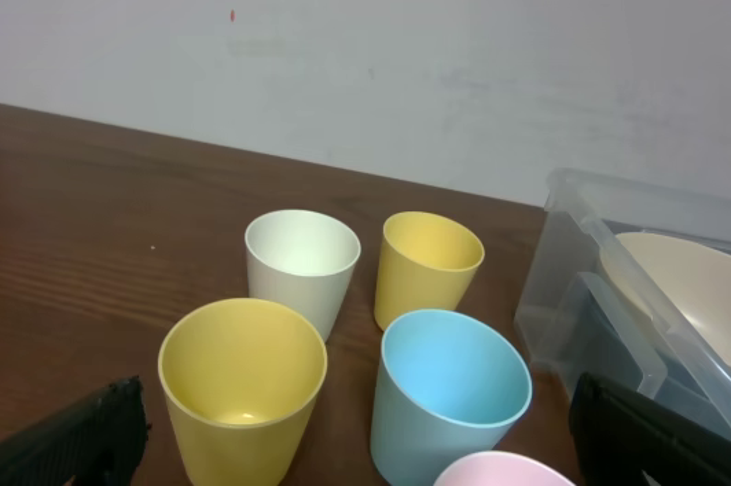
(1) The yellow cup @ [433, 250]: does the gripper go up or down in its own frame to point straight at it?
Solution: Shift down.
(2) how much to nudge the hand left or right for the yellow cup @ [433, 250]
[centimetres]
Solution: I'd say 6.8 cm to the right.
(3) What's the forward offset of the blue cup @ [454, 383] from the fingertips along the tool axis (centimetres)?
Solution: 13.4 cm or so.
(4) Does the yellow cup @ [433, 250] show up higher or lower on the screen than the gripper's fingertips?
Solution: The yellow cup @ [433, 250] is higher in the shot.
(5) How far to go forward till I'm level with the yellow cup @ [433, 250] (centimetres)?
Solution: 24.7 cm from the fingertips.
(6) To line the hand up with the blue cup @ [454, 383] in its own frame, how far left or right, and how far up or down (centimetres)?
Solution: Go 6.4 cm to the right and 12.6 cm down.
